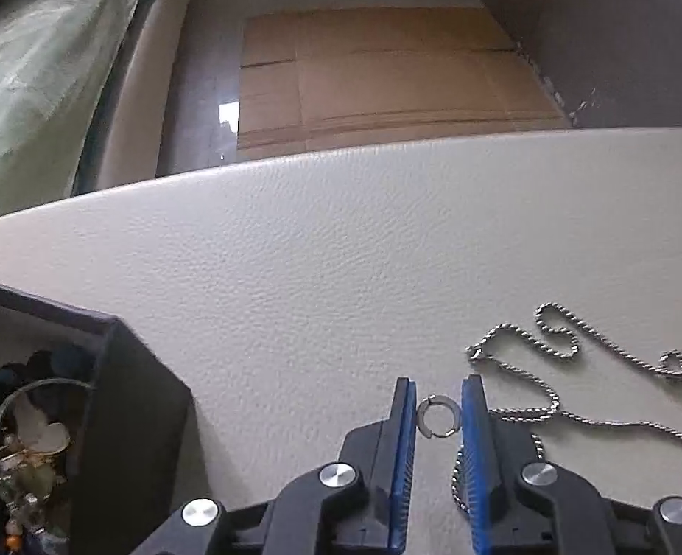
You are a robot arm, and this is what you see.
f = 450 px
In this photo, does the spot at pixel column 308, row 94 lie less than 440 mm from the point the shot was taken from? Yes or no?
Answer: no
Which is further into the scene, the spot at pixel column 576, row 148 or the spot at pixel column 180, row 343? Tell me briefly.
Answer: The spot at pixel column 576, row 148, I'd say.
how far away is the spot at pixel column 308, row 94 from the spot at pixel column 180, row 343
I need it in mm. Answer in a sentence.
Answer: That's roughly 835 mm.
